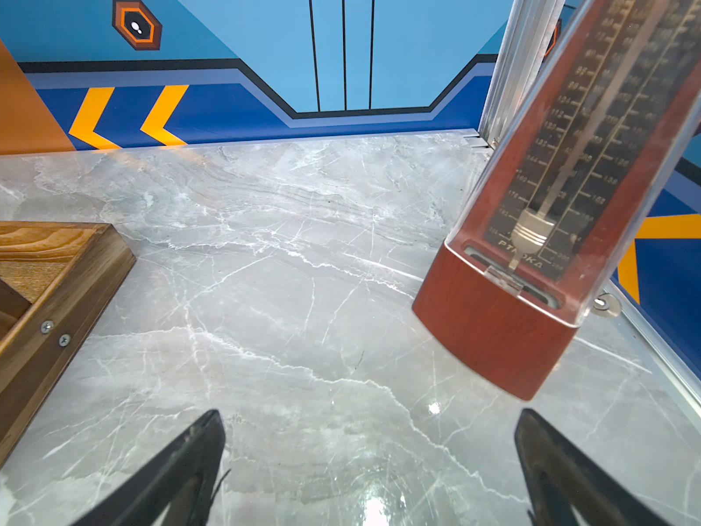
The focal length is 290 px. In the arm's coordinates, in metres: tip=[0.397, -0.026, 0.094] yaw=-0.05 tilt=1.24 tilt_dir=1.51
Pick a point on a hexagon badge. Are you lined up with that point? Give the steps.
Hexagon badge: at (138, 24)
Where the gripper would land if lowered straight down: (366, 479)
Error right in the image ≈ -0.258 m
Error up in the image ≈ 0.359 m
Image right, in the arm's axes = (cos(yaw), sin(yaw)) = (cos(-0.05), sin(-0.05)) = (0.999, -0.050)
Image up, in the arm's axes = (-sin(yaw), cos(yaw)) = (0.050, 0.999)
Move = error right × image right + error up × image up = -0.258 × (0.999, -0.050) + 0.359 × (0.050, 0.999) = (-0.240, 0.372) m
Goal = tip + move = (0.397, -0.026) + (-0.240, 0.372) = (0.157, 0.346) m
Distance to move = √((-0.240)² + 0.372²) = 0.443 m
Lined up (within 0.02 m)? 0.443 ≥ 0.02, so no
